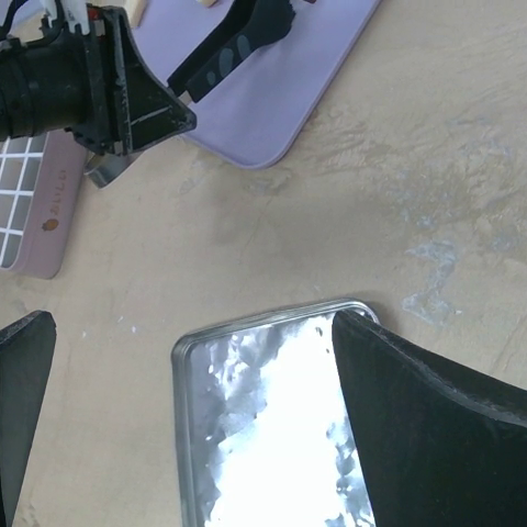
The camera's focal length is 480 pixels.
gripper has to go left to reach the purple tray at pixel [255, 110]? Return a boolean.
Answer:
False
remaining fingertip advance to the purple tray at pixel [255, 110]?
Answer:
About 305 millimeters, forward only.
